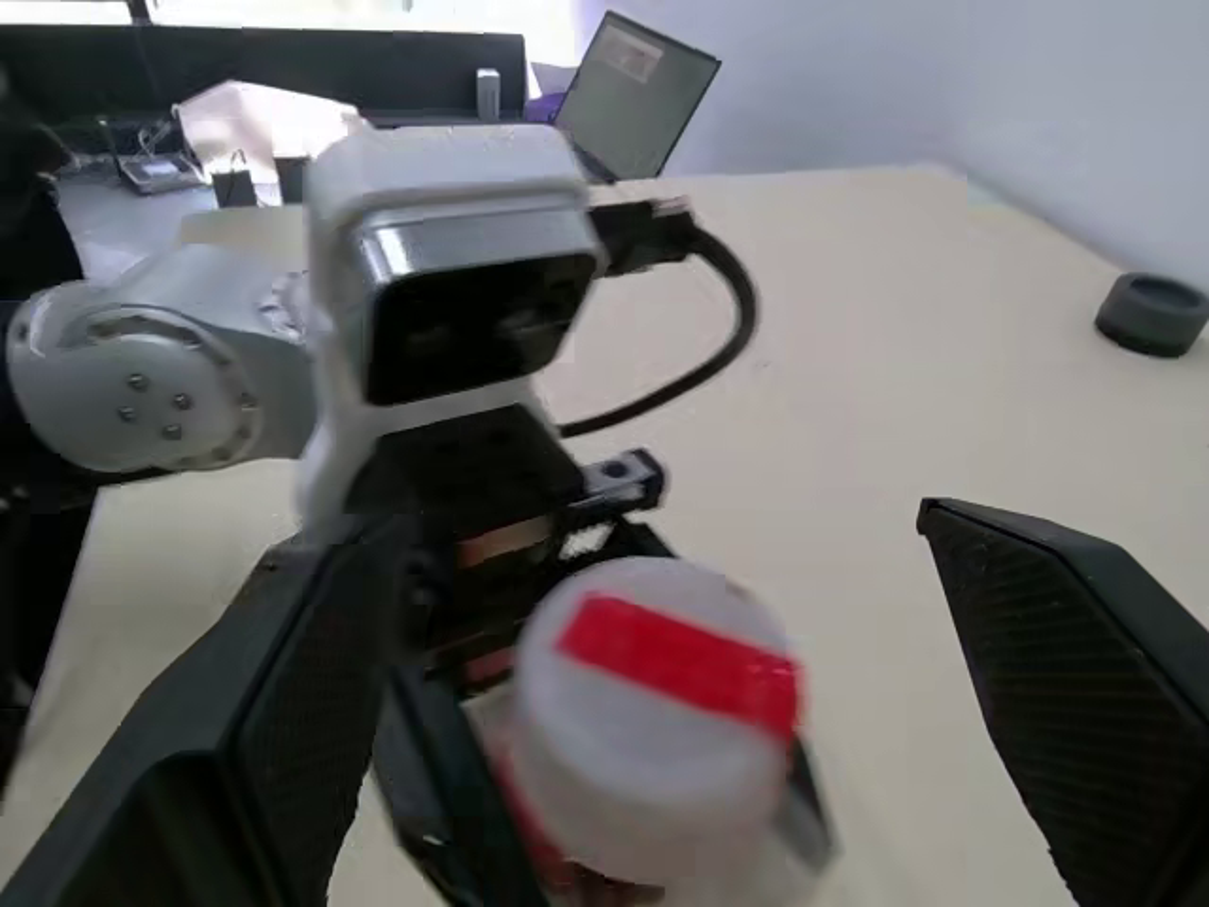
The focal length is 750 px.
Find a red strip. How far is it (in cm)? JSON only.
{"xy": [720, 675], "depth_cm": 9.9}
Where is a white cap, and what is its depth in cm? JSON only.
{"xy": [652, 788], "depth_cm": 9.1}
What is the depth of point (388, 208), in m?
0.114
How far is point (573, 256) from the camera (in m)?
0.123
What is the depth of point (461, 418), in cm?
15.7
